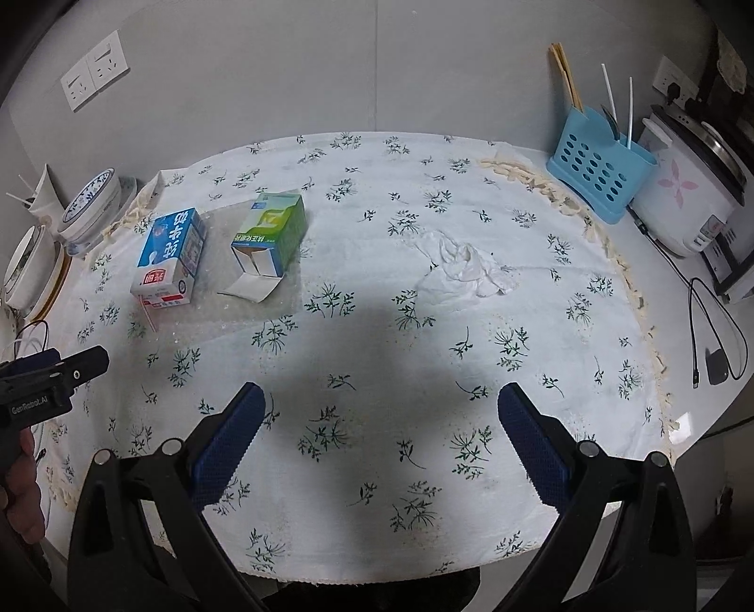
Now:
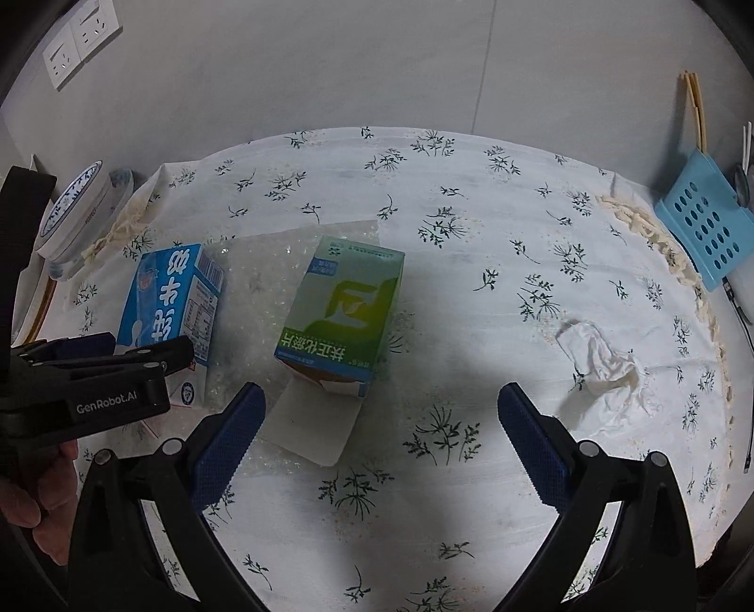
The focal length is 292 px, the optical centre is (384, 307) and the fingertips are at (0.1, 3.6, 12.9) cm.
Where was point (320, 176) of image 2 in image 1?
[269, 170]
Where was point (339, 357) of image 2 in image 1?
[261, 240]
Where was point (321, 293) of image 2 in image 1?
[256, 216]
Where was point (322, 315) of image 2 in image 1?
[255, 225]
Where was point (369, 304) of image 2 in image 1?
[279, 217]
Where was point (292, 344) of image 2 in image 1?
[239, 239]
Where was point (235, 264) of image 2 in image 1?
[214, 224]
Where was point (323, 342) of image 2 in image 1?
[254, 235]
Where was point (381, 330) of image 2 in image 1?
[283, 227]
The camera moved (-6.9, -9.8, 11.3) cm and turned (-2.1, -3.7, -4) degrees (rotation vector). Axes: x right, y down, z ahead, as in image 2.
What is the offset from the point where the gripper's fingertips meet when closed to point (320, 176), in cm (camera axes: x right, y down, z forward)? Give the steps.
Same point in image 1: (269, 170)
Lens distortion: too large to triangulate
Estimated depth ≈ 26.3 cm
Right of the camera ≈ -6.3 cm
Down from the camera ≈ -13.0 cm
From the fingertips = (right, down, depth) - fingertips = (-6.3, -13.0, 26.3) - (0.1, 3.6, 12.9) = (-6.4, -16.6, 13.4) cm
Would the fingertips close on that exact spot? no
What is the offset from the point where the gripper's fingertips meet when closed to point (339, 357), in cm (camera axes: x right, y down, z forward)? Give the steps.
Same point in image 1: (261, 240)
Lens distortion: too large to triangulate
Estimated depth ≈ 12.9 cm
Right of the camera = (x - centre x) * depth / focal length = (339 - 384) * 12.9 / 292 = -2.0 cm
Down from the camera = (y - centre y) * depth / focal length = (357 - 307) * 12.9 / 292 = 2.2 cm
From the fingertips = (right, down, depth) - fingertips = (-2.0, 2.2, 12.9) - (0.1, 3.6, 12.9) = (-2.1, -1.4, 0.0) cm
Would the fingertips close on that exact spot? maybe
